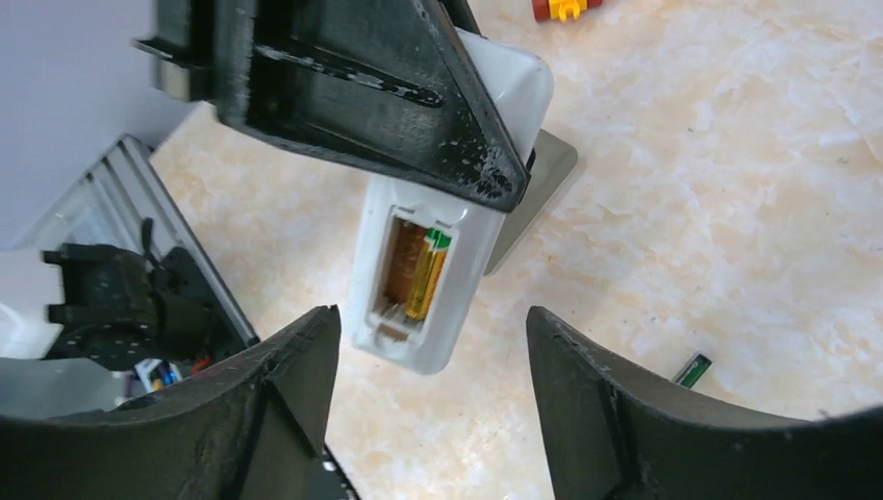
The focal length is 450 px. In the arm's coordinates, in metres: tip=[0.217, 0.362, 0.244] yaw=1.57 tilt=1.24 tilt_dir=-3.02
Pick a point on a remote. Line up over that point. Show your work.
Remote: at (471, 250)
Spot straight below the gripper: (451, 328)
Offset right in the picture ≈ 0.014 m
Offset up in the picture ≈ 0.021 m
Picture right, in the arm's axes = (cos(yaw), sin(yaw)) = (cos(1.57), sin(1.57)) = (0.001, 1.000)
Picture up, in the arm's axes = (-sin(yaw), cos(yaw)) = (-1.000, 0.001)
Move = offset right × picture right + offset up × picture up = 0.014 × (0.001, 1.000) + 0.021 × (-1.000, 0.001) = (-0.021, 0.014) m
Target = tip + move = (0.217, 0.362) + (-0.021, 0.014) = (0.196, 0.376) m
Distance to move = √((-0.021)² + 0.014²) = 0.025 m
Lined up already (within 0.02 m)? 0.025 ≥ 0.02, so no
